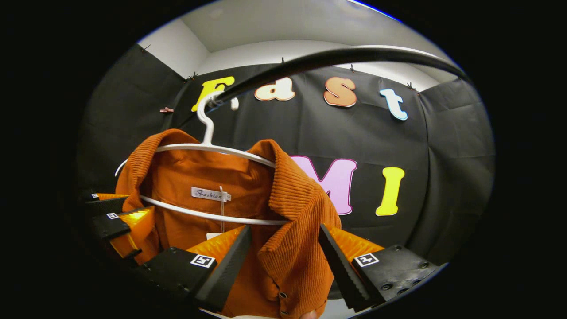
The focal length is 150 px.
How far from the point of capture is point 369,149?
0.62 m

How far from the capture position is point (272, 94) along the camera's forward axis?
0.73m

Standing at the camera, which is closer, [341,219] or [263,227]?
[263,227]

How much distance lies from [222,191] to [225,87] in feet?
3.00

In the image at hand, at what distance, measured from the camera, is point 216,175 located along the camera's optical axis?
0.573ft

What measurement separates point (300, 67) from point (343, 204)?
63.8 cm

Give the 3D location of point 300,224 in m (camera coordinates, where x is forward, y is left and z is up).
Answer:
(0.152, -0.019, -0.081)

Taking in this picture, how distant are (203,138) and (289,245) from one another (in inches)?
31.08

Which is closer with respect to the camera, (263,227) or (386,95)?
(263,227)

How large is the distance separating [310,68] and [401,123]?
0.88 m

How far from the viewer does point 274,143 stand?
15.4 centimetres

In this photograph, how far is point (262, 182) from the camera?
179mm

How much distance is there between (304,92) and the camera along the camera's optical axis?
2.354 feet

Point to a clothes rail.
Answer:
(336, 57)

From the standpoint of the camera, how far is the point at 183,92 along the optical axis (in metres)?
0.80

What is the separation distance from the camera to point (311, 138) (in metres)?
0.67

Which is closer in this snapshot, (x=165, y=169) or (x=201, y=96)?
(x=165, y=169)

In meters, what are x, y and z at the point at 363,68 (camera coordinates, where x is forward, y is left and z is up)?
(0.753, -0.624, 0.865)
